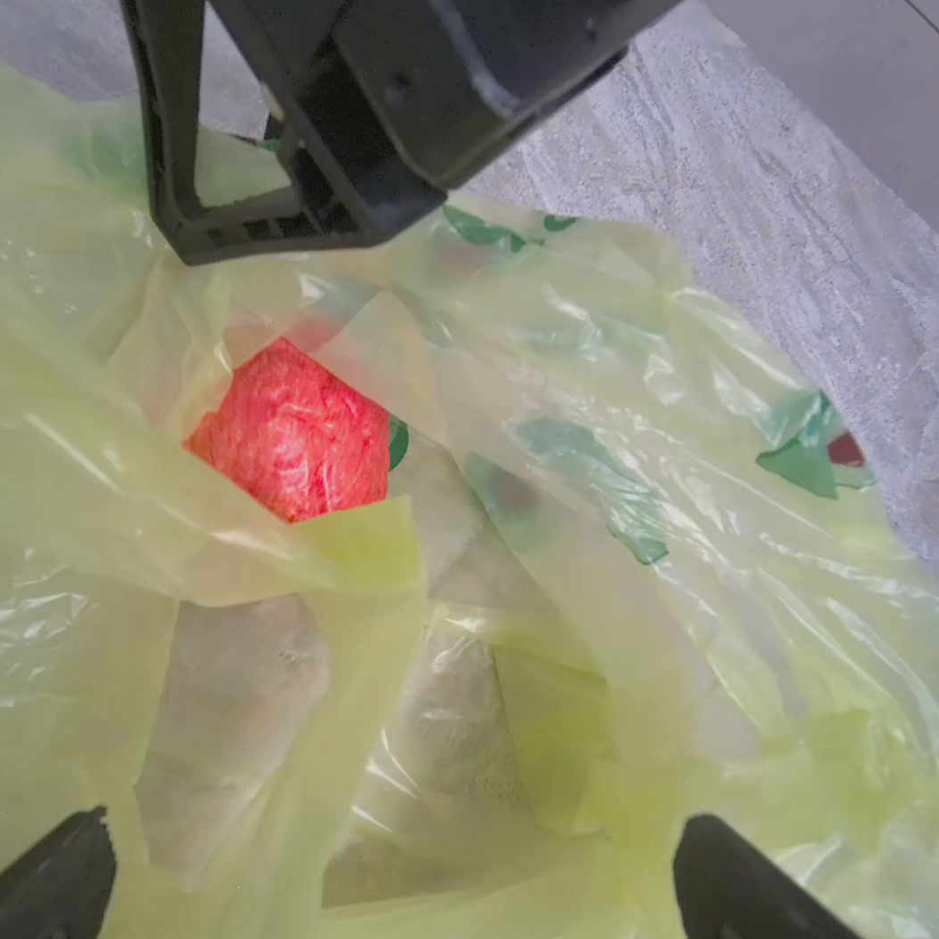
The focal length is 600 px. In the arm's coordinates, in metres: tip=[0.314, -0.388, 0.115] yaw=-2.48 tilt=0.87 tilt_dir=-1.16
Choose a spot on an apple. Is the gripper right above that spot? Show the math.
Apple: at (297, 432)
Where the gripper would land: (311, 787)
Offset right in the image: about -0.013 m
Offset up in the image: about 0.092 m
Image right, in the arm's axes = (cos(yaw), sin(yaw)) = (cos(-2.48), sin(-2.48)) = (-0.789, -0.614)
Image up, in the arm's axes = (-sin(yaw), cos(yaw)) = (0.614, -0.789)
Move = offset right * image right + offset up * image up = -0.013 * (-0.789, -0.614) + 0.092 * (0.614, -0.789) = (0.067, -0.065) m
Goal = tip + move = (0.314, -0.388) + (0.067, -0.065) = (0.381, -0.453) m
Length of the move = sqrt(0.067^2 + (-0.065)^2) = 0.093 m
Lined up (within 0.02 m)? 0.093 >= 0.02, so no
